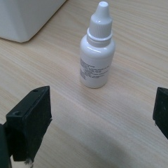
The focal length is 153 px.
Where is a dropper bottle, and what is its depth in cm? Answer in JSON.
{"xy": [97, 52], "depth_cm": 12.6}
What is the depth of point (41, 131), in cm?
8.3
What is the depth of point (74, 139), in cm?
13.6
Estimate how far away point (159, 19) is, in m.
0.25
